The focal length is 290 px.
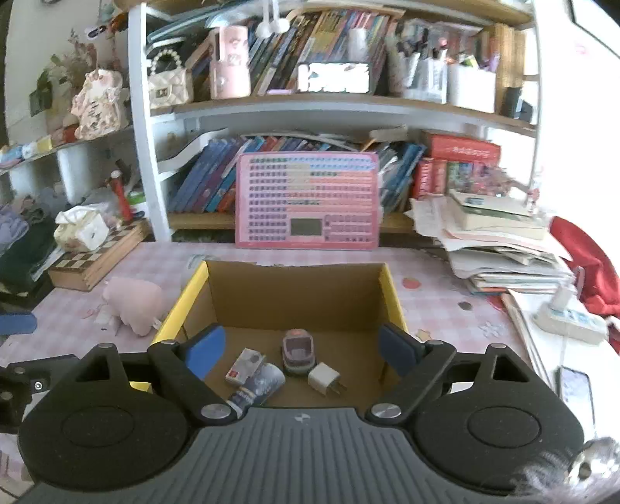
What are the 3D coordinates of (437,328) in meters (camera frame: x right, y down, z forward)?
(0.216, 0.110, 0.407)

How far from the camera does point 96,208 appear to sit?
0.638 metres

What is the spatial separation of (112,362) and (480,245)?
0.537 meters

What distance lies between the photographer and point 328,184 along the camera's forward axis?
2.027 ft

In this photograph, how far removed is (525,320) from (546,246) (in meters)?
0.183

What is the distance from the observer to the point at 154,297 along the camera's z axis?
40.0 centimetres

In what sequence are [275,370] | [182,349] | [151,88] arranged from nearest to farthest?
[182,349]
[275,370]
[151,88]

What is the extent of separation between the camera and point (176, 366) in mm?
78

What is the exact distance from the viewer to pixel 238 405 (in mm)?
274

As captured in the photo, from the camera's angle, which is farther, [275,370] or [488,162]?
[488,162]

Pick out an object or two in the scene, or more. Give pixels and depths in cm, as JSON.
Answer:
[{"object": "cardboard box", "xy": [298, 295], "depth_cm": 38.2}]

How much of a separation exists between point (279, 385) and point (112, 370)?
27.7 centimetres

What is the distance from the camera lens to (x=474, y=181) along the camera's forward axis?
0.614 meters

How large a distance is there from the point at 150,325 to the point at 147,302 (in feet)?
0.121

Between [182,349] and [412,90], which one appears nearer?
[182,349]

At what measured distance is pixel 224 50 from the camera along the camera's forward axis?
455 millimetres

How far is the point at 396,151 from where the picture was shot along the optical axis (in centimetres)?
64.7

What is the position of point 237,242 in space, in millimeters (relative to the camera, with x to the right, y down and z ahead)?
(-139, -35, 644)
